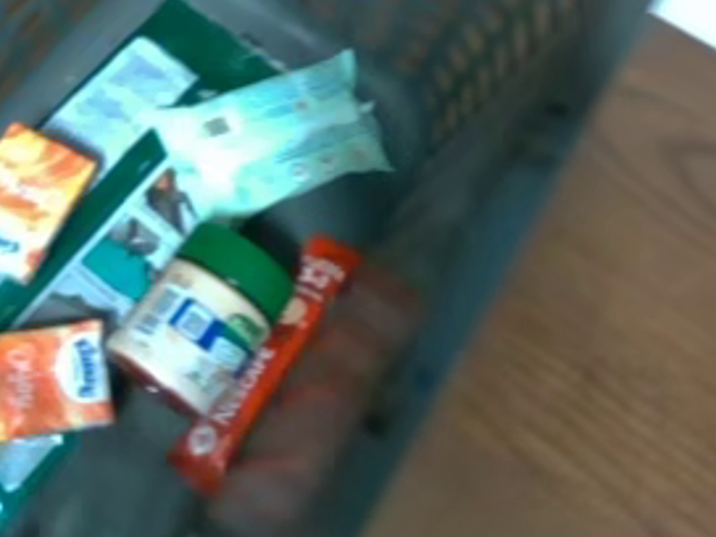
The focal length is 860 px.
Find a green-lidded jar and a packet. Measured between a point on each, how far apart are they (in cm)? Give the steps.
Green-lidded jar: at (185, 343), depth ~ 41.8 cm
Packet: at (204, 454), depth ~ 44.9 cm
Gap in the image plane ~ 6.6 cm
Depth gap = 44.9 - 41.8 = 3.1 cm
Straight-line distance = sqrt(gap in the image plane**2 + depth gap**2) = sqrt(6.6**2 + 3.1**2) = 7.3 cm
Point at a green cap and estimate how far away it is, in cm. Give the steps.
Location: (219, 251)
Edge pixels: (193, 234), (286, 299)
Span in the image = sqrt((286 - 193)**2 + (299 - 234)**2) = 113 px
Real span ~ 5.9 cm
Distance = focal length * real span / span in the image = 860 * 5.9 / 113 = 44.9 cm
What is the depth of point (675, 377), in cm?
55.1
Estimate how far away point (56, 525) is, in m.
0.44
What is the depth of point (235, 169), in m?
0.50
